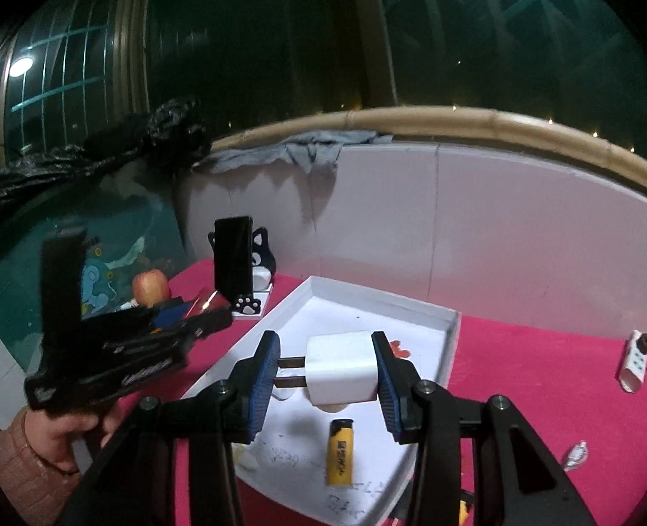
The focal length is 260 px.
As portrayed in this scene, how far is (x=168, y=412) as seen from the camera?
0.203ft

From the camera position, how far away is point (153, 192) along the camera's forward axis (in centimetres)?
47.5

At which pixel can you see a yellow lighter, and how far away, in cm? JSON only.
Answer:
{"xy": [339, 452], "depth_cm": 20.1}

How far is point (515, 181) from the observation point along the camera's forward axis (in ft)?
0.808

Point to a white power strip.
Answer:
[633,362]

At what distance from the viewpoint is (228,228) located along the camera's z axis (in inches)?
16.73

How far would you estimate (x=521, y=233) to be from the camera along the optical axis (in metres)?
0.269

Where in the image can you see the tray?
[450,335]

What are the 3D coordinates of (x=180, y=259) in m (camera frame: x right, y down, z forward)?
(-0.359, -0.009, 0.580)

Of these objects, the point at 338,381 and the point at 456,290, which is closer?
the point at 338,381

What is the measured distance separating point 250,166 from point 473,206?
37.2cm

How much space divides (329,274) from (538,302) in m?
0.363

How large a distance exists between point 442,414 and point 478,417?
0.017 metres

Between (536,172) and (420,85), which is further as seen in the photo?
(420,85)

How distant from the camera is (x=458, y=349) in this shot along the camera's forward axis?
0.309 metres

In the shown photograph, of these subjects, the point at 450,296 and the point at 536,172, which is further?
the point at 450,296

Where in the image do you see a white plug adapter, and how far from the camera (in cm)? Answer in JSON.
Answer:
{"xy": [340, 370], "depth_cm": 9.4}

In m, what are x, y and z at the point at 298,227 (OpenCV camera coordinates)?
(-0.043, -0.061, 0.446)

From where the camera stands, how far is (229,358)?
30.0 centimetres

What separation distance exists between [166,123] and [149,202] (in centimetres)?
18.3

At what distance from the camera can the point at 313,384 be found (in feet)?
0.313
